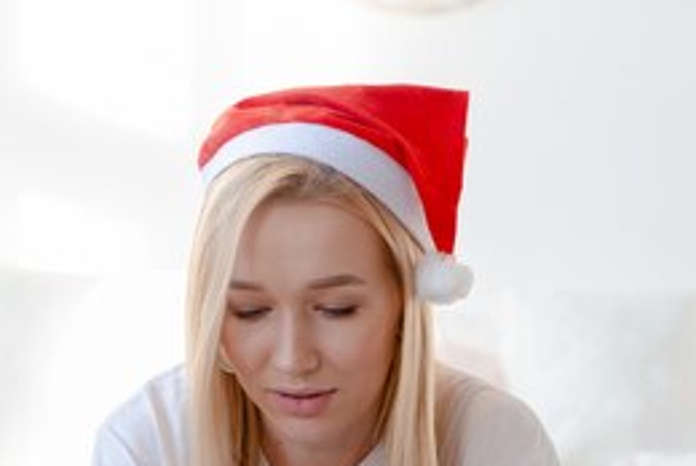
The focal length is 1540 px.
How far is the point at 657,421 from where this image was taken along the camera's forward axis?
296 cm

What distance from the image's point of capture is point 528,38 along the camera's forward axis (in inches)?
139

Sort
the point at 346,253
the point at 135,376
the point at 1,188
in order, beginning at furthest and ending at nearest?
1. the point at 1,188
2. the point at 135,376
3. the point at 346,253

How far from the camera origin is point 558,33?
3524 millimetres

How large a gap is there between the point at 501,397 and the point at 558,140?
7.14 ft

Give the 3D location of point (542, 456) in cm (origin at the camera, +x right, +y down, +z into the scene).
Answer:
(17, 19, 133)

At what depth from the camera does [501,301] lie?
324 centimetres

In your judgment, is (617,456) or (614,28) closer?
(617,456)

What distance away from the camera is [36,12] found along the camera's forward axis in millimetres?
3481

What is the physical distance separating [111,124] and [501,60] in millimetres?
876

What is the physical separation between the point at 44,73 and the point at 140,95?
0.21m

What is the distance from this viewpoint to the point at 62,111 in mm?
3471

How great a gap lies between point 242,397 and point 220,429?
58 mm

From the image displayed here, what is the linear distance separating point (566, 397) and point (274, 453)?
1.64 m

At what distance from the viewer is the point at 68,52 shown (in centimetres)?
348

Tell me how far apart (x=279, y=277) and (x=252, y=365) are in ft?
0.26

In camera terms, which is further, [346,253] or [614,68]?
[614,68]

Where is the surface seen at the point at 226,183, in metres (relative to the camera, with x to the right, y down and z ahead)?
(-0.10, -0.04, 1.29)

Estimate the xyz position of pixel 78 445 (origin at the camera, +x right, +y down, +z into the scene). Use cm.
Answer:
(-46, 37, 274)

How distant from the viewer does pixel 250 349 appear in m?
1.27

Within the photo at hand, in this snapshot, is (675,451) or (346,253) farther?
(675,451)

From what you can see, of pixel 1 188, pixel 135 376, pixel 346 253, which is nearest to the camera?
pixel 346 253

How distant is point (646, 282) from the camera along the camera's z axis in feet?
11.4
